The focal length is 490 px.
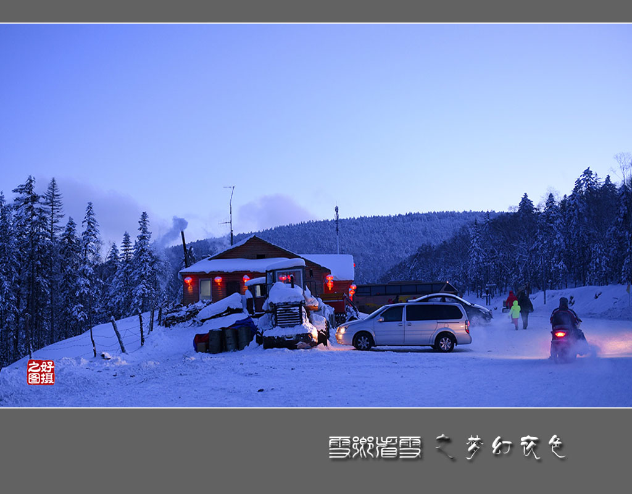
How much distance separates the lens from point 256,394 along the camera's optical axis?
376 inches

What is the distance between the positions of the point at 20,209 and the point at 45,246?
3.12 meters

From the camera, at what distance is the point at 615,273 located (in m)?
55.6

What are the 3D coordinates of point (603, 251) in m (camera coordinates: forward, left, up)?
(54.78, -32.41, -0.45)

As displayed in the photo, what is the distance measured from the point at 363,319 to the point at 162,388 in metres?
7.96

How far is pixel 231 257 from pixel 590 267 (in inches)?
1673

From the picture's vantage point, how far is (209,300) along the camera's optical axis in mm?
36031

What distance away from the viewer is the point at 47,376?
10977 millimetres

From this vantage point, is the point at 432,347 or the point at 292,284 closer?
the point at 432,347

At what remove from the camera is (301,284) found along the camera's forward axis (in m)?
23.2

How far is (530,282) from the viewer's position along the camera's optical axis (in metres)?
70.3

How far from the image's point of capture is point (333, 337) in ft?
67.6

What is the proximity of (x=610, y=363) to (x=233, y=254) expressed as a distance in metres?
32.3

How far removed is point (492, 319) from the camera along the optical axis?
103ft

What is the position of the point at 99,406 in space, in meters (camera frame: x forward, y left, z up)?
(9.10, 4.07, -2.98)

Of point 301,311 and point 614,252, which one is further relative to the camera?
point 614,252

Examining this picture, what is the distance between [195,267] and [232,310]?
13364mm

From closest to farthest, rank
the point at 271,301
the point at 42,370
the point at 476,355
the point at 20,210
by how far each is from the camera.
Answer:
the point at 42,370
the point at 476,355
the point at 271,301
the point at 20,210

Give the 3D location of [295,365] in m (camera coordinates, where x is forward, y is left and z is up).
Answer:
(13.12, 0.56, -3.19)

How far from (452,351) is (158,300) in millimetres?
46435

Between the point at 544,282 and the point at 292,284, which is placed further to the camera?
the point at 544,282

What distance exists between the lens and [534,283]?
75438 millimetres

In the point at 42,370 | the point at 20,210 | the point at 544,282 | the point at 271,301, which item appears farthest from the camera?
the point at 544,282
